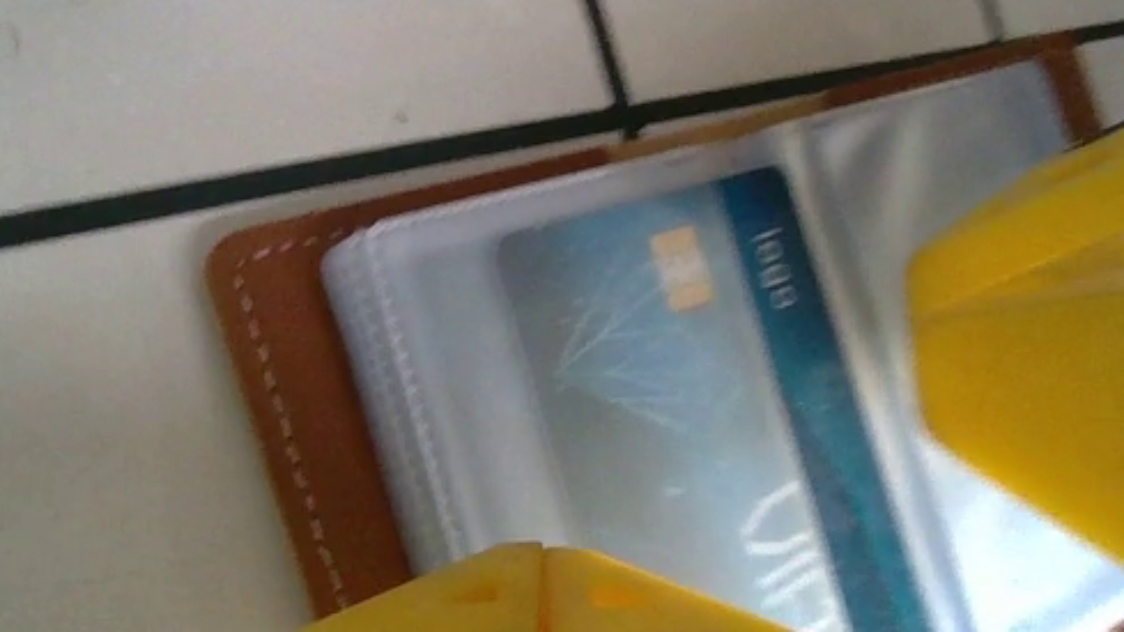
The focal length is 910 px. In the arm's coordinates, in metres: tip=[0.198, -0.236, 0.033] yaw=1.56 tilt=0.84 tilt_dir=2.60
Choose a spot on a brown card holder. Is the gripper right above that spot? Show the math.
Brown card holder: at (263, 272)
Spot straight below the gripper: (446, 570)
Offset right in the image: about -0.025 m
Offset up in the image: about 0.035 m
Image right, in the arm's axes = (cos(yaw), sin(yaw)) = (cos(1.56), sin(1.56)) = (0.011, 1.000)
Image up, in the arm's axes = (-sin(yaw), cos(yaw)) = (-1.000, 0.011)
Move = offset right * image right + offset up * image up = -0.025 * (0.011, 1.000) + 0.035 * (-1.000, 0.011) = (-0.035, -0.025) m
Goal = tip + move = (0.198, -0.236) + (-0.035, -0.025) = (0.163, -0.261) m
Length of the move = sqrt((-0.035)^2 + (-0.025)^2) = 0.043 m
Lined up (within 0.02 m)? 0.043 >= 0.02, so no
